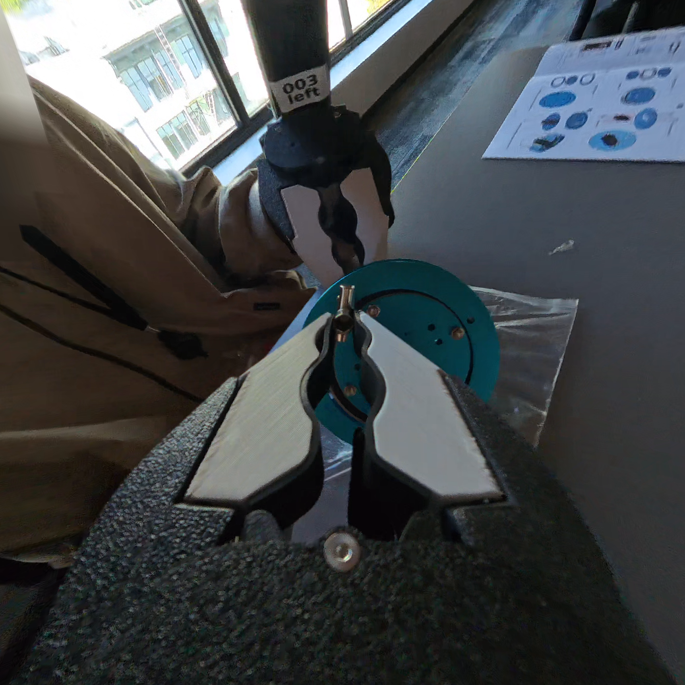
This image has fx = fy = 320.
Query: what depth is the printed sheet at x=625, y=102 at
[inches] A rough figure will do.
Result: 14 in.
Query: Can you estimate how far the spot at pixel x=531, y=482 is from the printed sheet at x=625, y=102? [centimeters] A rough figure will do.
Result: 51 cm.
